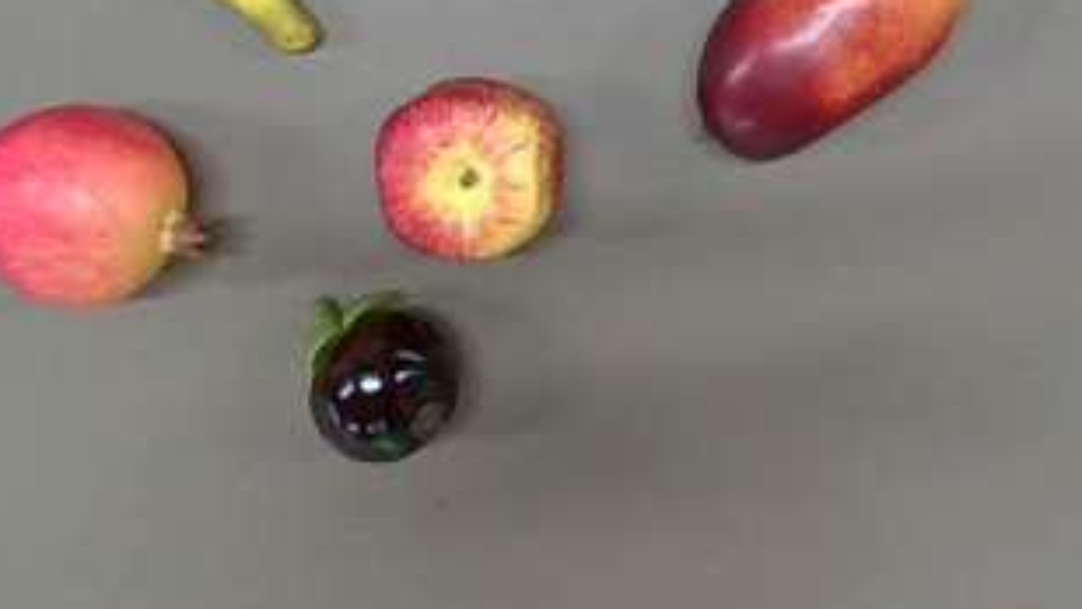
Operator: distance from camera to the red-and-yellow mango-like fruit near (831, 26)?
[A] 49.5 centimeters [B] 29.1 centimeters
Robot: [A]
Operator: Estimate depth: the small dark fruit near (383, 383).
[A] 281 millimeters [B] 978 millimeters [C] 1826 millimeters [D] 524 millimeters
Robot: [D]
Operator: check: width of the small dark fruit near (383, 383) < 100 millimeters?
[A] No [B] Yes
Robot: [B]
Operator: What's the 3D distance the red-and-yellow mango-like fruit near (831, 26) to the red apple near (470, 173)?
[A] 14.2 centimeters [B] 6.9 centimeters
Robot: [A]
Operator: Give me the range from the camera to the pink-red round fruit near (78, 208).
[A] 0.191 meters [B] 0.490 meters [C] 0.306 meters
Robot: [B]
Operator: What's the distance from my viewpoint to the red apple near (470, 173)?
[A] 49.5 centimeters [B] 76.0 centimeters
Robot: [A]
